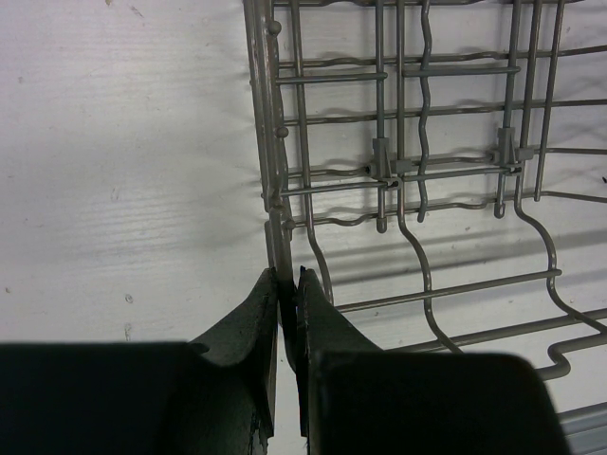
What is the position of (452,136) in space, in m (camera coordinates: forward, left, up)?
(0.225, -0.087, 0.058)

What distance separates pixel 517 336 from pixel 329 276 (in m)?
0.168

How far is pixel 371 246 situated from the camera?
0.777 feet

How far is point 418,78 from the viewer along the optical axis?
0.210 metres

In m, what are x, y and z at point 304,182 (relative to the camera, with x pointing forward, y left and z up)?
(0.210, 0.003, 0.027)

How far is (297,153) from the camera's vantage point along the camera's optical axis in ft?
0.680

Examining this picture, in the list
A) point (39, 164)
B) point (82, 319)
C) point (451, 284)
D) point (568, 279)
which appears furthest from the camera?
point (568, 279)

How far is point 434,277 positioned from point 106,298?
0.208m

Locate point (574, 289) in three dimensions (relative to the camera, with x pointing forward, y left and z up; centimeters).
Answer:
(28.6, -20.7, -4.6)

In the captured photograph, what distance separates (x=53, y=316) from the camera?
0.207 meters

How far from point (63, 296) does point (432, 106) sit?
23.8 centimetres

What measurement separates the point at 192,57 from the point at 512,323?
28.7 centimetres

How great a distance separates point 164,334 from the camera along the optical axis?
0.225 m

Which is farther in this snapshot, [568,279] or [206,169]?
[568,279]

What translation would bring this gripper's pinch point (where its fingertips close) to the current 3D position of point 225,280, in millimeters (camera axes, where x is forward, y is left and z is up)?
(74, 43, -6)

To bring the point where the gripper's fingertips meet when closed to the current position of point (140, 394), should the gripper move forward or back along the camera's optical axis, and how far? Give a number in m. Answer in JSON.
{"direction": "back", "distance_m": 0.109}

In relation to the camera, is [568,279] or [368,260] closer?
[368,260]

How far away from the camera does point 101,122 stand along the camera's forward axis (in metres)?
0.184

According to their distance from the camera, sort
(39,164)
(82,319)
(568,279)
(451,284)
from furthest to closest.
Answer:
(568,279) > (451,284) > (82,319) > (39,164)

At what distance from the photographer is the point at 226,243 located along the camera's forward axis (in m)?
0.216

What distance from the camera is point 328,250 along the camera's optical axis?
0.231 meters

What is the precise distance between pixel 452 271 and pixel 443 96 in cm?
11.7

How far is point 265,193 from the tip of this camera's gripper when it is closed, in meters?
0.079

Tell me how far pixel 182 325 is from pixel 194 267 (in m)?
0.039

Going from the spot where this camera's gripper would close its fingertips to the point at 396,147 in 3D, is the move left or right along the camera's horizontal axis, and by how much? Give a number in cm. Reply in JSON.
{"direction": "right", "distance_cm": 5.9}

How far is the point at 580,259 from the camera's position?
278 mm

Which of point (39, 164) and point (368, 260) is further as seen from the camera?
point (368, 260)
